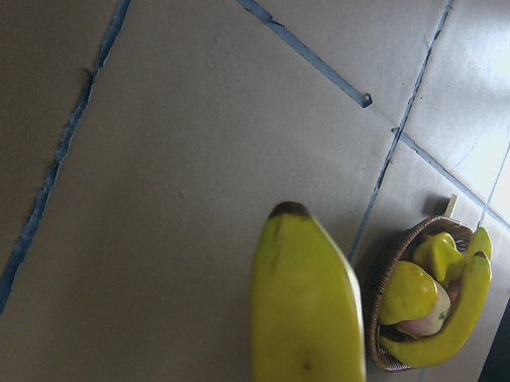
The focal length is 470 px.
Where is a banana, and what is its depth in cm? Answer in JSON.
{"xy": [308, 363], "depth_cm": 12.8}
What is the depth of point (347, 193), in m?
0.547
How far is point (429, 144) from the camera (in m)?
0.659
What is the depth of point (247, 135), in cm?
41.5
